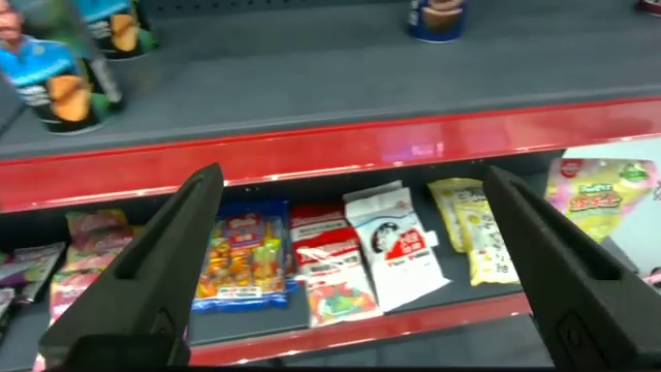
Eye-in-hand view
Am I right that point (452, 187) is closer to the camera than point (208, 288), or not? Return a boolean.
False

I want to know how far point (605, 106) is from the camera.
Roughly 30.2cm.

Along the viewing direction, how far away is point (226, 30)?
Roughly 44.0cm.

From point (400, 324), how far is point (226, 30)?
Roughly 54.7cm.

